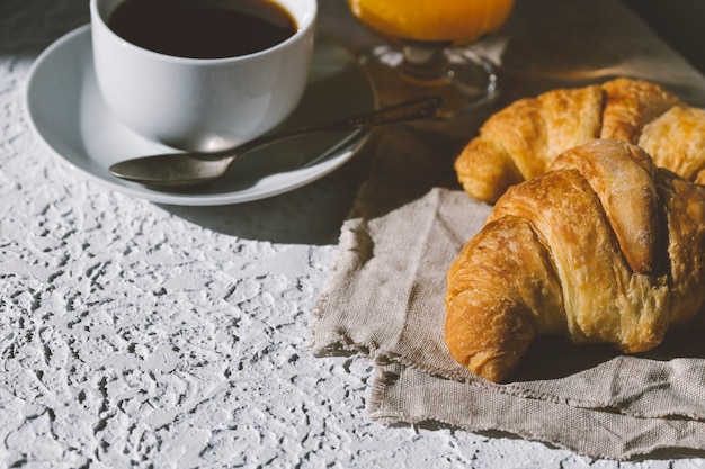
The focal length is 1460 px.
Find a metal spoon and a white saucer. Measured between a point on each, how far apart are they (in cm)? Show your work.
Metal spoon: pixel (220, 162), depth ≈ 60.3 cm
White saucer: pixel (246, 180), depth ≈ 60.5 cm
Gap in the image plane ≈ 1.3 cm
Depth gap = 60.5 − 60.3 = 0.2 cm
Total distance = √(gap in the image plane² + depth gap²) = √(1.3² + 0.2²) = 1.3 cm
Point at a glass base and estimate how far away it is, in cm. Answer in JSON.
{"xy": [431, 77], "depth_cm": 69.2}
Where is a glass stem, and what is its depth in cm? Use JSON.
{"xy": [424, 63], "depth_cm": 68.9}
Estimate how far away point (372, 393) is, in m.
0.536
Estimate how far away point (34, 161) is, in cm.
62.7
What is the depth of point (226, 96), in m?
0.591
